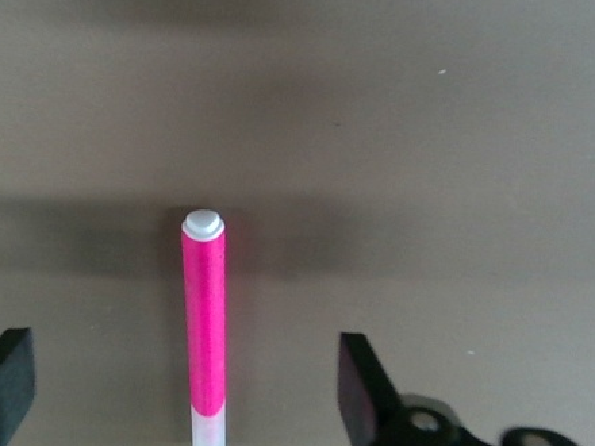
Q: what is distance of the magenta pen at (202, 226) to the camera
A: 7.5 in
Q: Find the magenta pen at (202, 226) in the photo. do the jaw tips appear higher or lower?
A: lower
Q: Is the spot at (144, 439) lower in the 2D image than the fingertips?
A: yes
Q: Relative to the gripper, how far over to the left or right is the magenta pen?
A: right: 0.1 in
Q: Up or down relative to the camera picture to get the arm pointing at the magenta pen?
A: up
